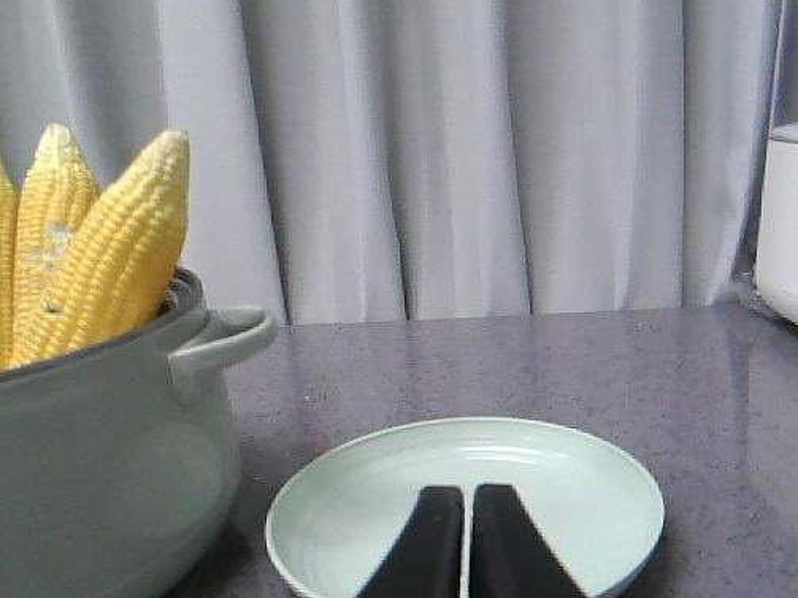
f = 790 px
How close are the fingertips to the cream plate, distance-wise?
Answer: approximately 31.4cm
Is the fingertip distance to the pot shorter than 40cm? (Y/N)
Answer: Y
